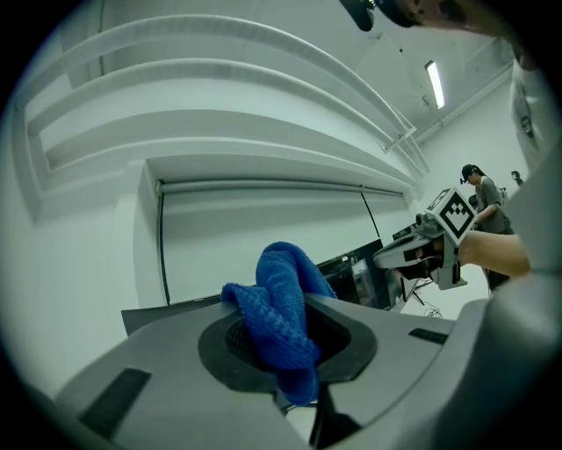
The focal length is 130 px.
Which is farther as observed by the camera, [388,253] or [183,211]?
[183,211]

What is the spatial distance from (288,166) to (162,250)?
0.841 meters

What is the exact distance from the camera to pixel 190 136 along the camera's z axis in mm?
538

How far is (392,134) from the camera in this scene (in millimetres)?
1066

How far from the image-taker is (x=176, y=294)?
1.555 ft

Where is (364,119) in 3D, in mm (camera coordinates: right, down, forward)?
(625, -815, 748)

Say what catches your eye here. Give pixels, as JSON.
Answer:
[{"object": "cloth", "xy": [283, 312]}, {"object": "person", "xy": [482, 189]}]

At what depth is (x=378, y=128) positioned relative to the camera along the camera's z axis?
33.13 inches

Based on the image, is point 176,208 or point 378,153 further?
point 378,153

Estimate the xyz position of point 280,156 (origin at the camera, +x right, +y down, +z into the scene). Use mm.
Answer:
(-12, -406, 714)

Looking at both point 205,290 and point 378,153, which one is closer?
point 205,290

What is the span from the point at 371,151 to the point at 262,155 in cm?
129.2

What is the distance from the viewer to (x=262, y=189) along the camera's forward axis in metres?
0.852

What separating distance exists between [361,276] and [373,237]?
48.7 centimetres

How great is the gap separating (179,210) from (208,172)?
0.257m

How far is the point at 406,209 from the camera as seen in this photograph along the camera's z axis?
2.064 m

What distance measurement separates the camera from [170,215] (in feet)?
1.859

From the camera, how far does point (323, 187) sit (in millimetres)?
1084
